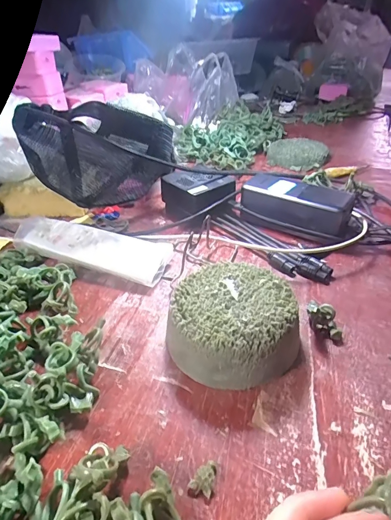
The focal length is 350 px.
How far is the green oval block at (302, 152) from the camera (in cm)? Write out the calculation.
Edges: (266, 154), (330, 154)
Real size ≈ 11.5 cm
Size in the image = 330 - 266 = 64 px
Distance = focal length × real size / size in the image = 350 × 11.5 / 64 = 62.9 cm
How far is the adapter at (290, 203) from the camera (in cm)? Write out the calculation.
Edges: (241, 193), (349, 220)
Real size ≈ 14.2 cm
Size in the image = √((349 - 241)² + (220 - 193)²) = 111 px
Distance = focal length × real size / size in the image = 350 × 14.2 / 111 = 44.8 cm
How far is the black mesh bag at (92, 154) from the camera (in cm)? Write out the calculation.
Edges: (15, 136), (173, 134)
Real size ≈ 19.0 cm
Size in the image = √((173 - 15)² + (136 - 134)²) = 158 px
Distance = focal length × real size / size in the image = 350 × 19.0 / 158 = 42.1 cm
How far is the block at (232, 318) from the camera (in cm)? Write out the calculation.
Edges: (166, 327), (299, 327)
Real size ≈ 11.0 cm
Size in the image = 299 - 166 = 133 px
Distance = focal length × real size / size in the image = 350 × 11.0 / 133 = 28.9 cm
